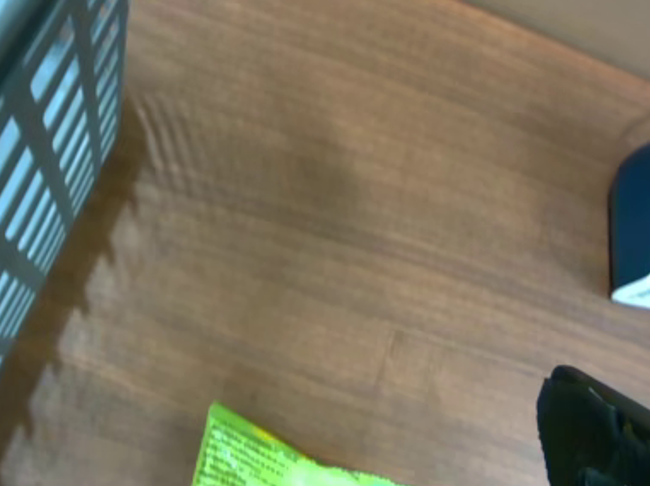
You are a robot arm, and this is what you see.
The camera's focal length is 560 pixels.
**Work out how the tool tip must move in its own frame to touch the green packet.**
Left 0.2 in, down 8.0 in, forward 5.6 in

